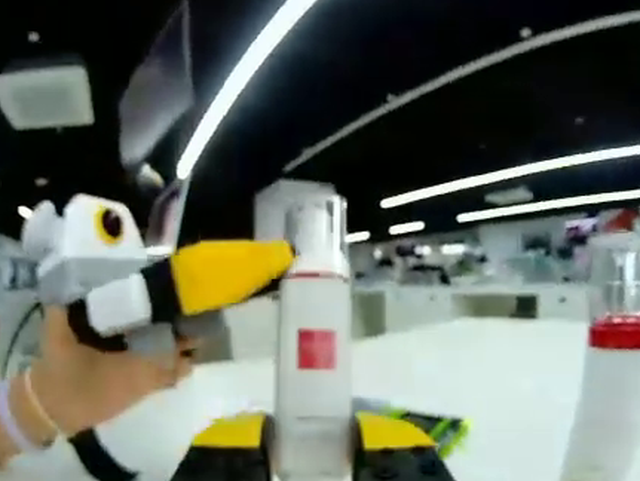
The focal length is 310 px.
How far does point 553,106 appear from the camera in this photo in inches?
99.88

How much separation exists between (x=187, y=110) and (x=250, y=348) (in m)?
1.575

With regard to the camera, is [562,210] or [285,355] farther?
[562,210]

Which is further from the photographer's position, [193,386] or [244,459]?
[193,386]

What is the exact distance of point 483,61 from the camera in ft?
6.992

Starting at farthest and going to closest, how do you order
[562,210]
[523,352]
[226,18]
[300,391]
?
1. [562,210]
2. [226,18]
3. [523,352]
4. [300,391]

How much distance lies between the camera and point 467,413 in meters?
0.274

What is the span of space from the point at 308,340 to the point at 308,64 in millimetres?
3075

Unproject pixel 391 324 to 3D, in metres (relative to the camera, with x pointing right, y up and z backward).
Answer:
(0.694, -0.802, -2.924)

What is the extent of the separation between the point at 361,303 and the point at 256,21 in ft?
9.453

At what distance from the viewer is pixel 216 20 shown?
1.899 meters

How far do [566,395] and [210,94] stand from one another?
3.382m

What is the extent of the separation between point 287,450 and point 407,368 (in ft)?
1.401

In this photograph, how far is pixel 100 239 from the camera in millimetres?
164

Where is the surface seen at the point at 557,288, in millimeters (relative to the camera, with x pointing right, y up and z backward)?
(1664, -278, -1733)

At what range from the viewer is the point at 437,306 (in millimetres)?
2594

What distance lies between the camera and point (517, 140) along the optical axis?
11.138 feet

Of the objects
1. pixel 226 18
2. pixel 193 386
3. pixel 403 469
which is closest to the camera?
pixel 403 469

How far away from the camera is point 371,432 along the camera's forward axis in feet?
0.278

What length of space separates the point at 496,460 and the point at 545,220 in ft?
16.800

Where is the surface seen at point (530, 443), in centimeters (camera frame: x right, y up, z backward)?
(18.6, -16.8, -18.5)

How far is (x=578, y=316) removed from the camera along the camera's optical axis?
1516 millimetres

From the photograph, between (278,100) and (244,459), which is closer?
(244,459)
